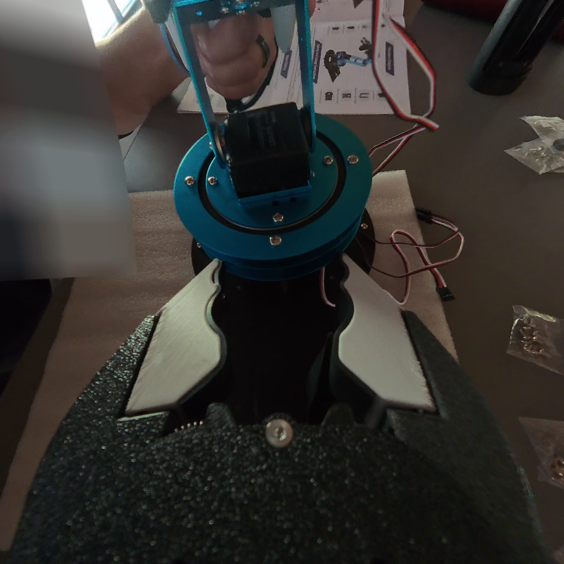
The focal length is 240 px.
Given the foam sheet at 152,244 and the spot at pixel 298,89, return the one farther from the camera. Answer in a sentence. It would be the spot at pixel 298,89.
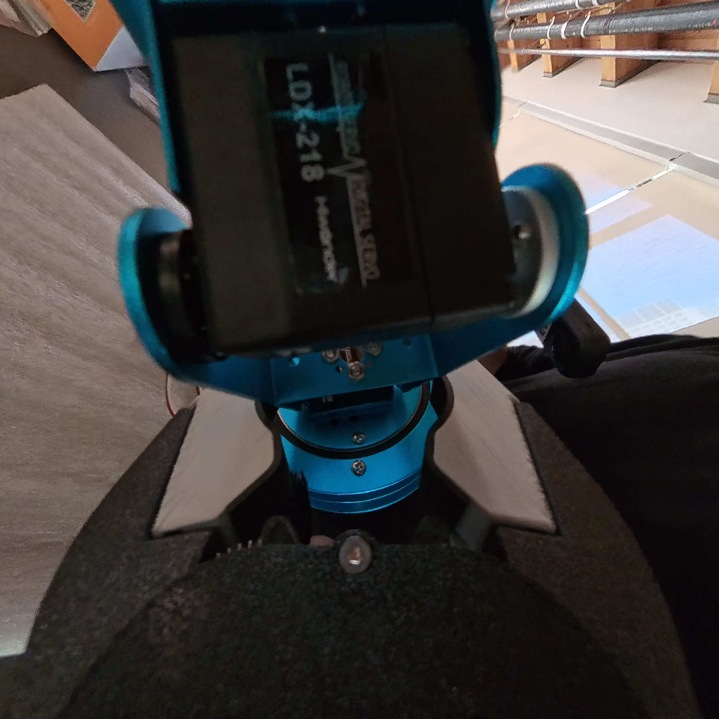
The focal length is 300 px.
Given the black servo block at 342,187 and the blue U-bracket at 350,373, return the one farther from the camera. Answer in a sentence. It would be the blue U-bracket.
